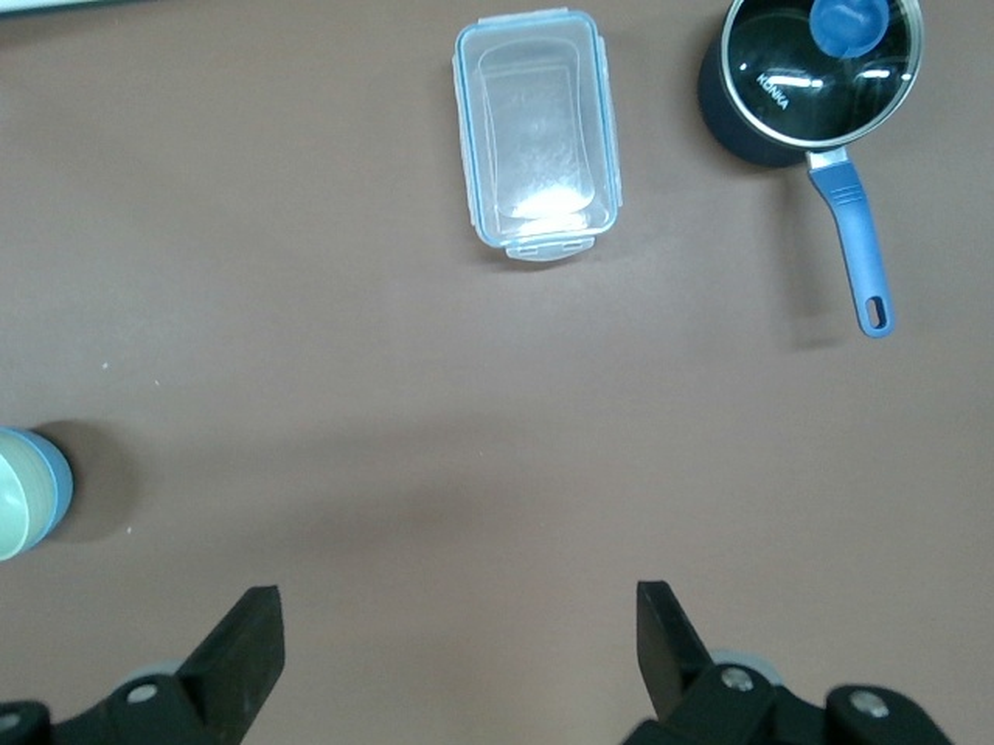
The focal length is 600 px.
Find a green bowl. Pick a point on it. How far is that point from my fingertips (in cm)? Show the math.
Where the fingertips would meet: at (461, 593), depth ~ 16.4 cm
Green bowl: at (17, 494), depth ~ 57.1 cm
Forward = object depth - fingertip depth = 57.1 - 16.4 = 40.7 cm
Right of the fingertips ~ -45.3 cm
Down from the fingertips ~ 5.5 cm
Distance = sqrt(forward**2 + right**2 + down**2) = sqrt(40.7**2 + (-45.3)**2 + 5.5**2) = 61.1 cm
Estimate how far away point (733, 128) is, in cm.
55.8
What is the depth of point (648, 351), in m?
0.627
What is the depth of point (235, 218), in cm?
62.7
